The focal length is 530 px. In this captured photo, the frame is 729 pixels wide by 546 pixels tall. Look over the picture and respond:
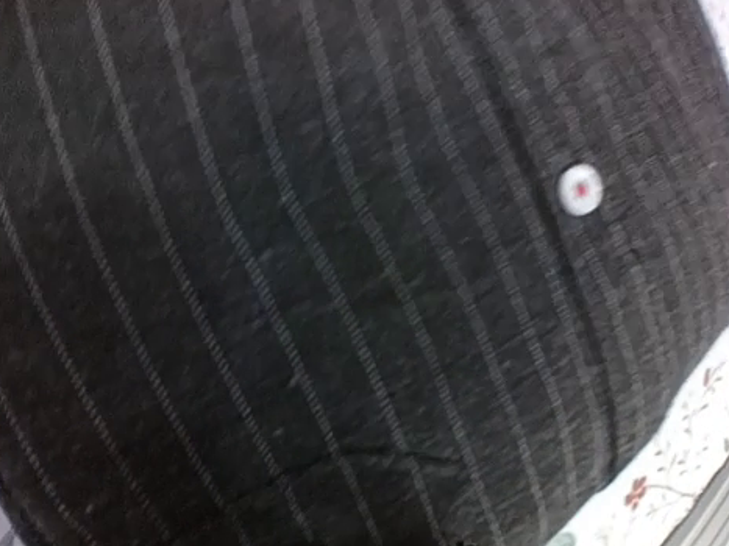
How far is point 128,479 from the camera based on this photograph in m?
0.083

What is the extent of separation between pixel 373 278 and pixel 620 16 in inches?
5.07

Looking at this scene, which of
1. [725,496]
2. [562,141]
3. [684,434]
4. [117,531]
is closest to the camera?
[117,531]

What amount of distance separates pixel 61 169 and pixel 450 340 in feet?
0.271

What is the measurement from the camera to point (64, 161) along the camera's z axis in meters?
0.080

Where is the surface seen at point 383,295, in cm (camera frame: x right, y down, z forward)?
(0.4, 0.4, 10.5)

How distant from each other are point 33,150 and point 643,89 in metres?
0.168

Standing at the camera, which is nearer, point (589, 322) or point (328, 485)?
point (328, 485)

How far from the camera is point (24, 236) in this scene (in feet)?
0.251

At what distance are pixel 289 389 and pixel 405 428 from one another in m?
0.026

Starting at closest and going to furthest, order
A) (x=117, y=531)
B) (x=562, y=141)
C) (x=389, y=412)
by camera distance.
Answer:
(x=117, y=531) < (x=389, y=412) < (x=562, y=141)

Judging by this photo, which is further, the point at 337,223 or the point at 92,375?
the point at 337,223

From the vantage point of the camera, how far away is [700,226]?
16.3 cm

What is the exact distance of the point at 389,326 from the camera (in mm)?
105

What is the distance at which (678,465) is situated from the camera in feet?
0.748

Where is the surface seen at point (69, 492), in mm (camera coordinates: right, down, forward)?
(-52, 37, 78)

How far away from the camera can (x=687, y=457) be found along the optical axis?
23.4 cm

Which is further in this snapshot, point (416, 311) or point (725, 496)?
point (725, 496)

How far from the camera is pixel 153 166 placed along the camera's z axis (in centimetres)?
8.7

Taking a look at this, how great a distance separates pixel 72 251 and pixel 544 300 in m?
0.101

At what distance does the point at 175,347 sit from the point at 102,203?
1.10 inches

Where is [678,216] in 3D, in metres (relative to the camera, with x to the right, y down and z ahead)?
(0.103, -0.020, 0.154)

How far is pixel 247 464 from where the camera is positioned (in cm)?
9.2
